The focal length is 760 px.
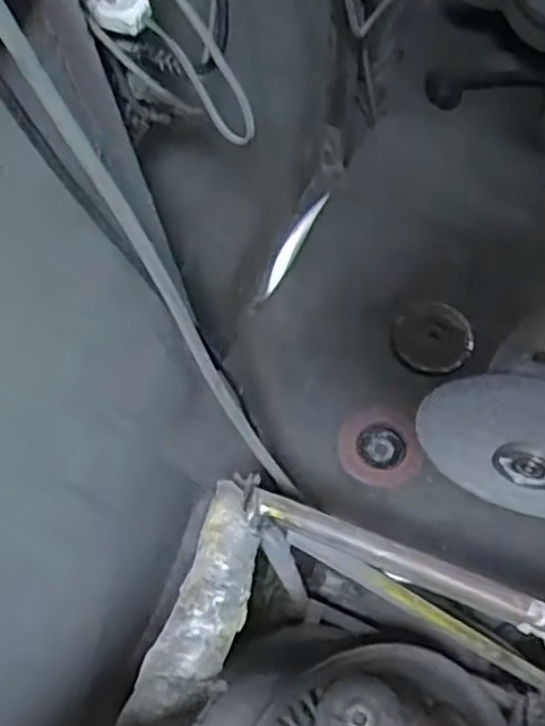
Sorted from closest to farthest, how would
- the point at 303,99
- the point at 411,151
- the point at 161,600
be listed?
1. the point at 411,151
2. the point at 161,600
3. the point at 303,99

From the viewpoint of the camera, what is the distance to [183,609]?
47.1 cm

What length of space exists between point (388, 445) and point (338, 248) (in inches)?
9.81

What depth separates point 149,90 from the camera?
60.8 cm

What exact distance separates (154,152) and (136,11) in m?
0.327

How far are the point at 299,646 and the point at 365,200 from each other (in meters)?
0.545

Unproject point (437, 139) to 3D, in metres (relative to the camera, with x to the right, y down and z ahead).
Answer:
(0.196, -0.265, 0.911)

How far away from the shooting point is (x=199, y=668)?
1.473 feet

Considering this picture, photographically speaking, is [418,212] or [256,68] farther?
[256,68]

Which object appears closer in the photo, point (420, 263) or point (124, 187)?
point (124, 187)

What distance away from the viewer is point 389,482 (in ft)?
2.599

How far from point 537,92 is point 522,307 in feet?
2.243

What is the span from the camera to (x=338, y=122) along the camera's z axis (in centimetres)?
135.3

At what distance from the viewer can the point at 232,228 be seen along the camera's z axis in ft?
3.364

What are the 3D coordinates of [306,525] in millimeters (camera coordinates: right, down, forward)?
(22, 105, 488)

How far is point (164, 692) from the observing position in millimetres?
438

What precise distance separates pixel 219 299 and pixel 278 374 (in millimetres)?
244

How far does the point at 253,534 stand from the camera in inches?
18.95

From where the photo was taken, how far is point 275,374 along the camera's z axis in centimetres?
86.8

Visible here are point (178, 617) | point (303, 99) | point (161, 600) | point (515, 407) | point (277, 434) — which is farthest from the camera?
point (303, 99)

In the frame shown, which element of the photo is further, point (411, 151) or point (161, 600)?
point (161, 600)

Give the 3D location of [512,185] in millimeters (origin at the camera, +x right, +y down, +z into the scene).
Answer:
(280, -206, 887)

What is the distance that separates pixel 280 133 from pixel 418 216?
397 millimetres
